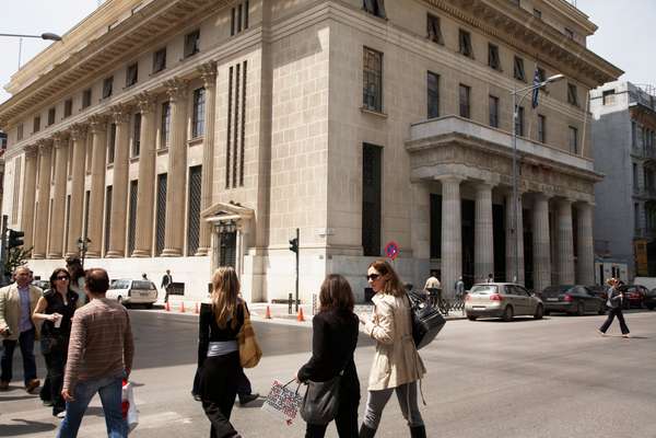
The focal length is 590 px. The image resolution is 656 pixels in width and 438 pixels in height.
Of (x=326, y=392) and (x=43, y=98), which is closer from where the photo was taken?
(x=326, y=392)

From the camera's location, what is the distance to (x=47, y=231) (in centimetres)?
5331

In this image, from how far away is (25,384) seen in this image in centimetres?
856

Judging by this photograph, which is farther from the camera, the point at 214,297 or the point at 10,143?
the point at 10,143

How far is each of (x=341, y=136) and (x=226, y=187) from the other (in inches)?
308

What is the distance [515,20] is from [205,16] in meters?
19.7

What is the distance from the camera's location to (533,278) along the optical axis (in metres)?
37.7

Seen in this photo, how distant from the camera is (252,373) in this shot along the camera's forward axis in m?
9.84

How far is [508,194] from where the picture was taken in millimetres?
34625

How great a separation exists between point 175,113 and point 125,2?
50.4 ft

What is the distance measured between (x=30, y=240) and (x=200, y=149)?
29.0 metres

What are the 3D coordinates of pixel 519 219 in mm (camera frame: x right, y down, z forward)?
(11190, 32, 34156)

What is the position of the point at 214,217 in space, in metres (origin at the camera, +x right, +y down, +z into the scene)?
(-6.19, -0.09, 32.03)

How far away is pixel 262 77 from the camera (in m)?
31.2

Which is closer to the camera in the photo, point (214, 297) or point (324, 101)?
point (214, 297)

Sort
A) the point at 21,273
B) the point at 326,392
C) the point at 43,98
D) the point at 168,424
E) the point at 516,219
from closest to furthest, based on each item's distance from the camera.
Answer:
1. the point at 326,392
2. the point at 168,424
3. the point at 21,273
4. the point at 516,219
5. the point at 43,98

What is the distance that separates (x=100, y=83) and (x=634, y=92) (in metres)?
49.1

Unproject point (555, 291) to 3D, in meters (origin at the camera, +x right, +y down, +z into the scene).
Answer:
(10.27, 3.28, 26.39)

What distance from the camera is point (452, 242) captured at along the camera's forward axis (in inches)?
1169

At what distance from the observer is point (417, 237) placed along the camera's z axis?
31.3m

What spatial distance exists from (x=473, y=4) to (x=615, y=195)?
95.6ft

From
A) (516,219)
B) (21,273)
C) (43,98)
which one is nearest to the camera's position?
(21,273)

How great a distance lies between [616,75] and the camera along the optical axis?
48875mm
